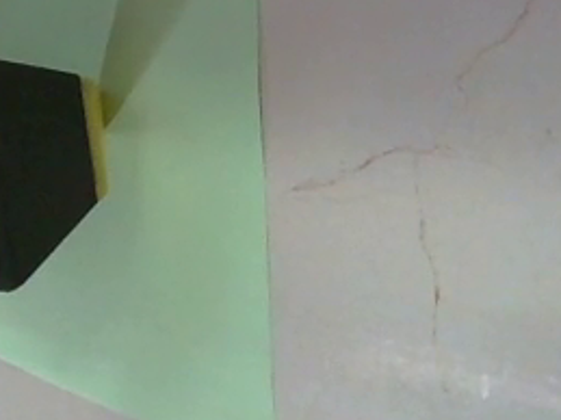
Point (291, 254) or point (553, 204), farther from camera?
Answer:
point (291, 254)
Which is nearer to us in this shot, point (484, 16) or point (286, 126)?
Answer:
point (484, 16)
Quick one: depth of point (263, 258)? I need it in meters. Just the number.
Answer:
0.235
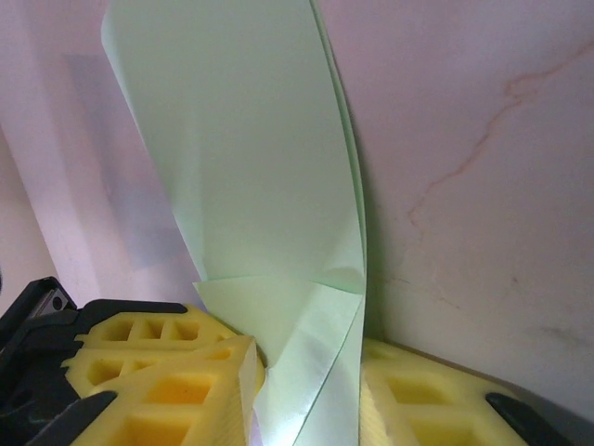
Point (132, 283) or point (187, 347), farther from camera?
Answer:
point (132, 283)
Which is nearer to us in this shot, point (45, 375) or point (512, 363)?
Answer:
point (512, 363)
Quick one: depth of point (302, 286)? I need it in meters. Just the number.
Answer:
0.105
